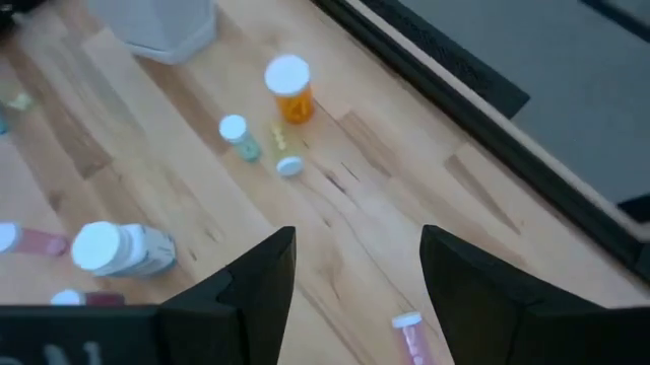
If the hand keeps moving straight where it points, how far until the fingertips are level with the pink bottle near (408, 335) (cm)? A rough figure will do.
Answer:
It's 14 cm.
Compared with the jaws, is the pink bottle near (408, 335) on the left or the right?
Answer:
Easy: right.
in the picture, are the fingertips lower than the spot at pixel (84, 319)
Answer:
No.
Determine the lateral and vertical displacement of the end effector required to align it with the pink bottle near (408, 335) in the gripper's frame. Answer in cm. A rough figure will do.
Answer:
Move 6 cm right and 18 cm down.
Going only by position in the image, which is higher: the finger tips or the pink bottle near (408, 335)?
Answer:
The finger tips are higher in the image.
